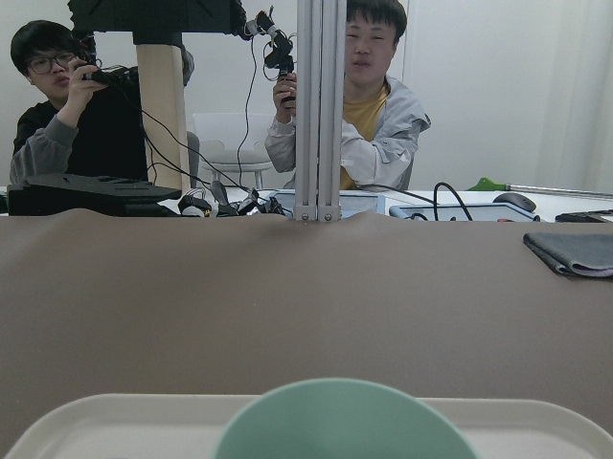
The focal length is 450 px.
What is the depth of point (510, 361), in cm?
32.0
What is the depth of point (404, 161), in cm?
140.5
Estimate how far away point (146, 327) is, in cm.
35.9
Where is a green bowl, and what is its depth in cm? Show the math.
Position in the image: (329, 425)
Edges: (232, 418), (445, 418)
Size in the image = 445 - 232 = 213 px
Physical size ≈ 8.8 cm
Distance from the camera = focal length * physical size / size in the image = 450 * 8.8 / 213 = 18.6 cm
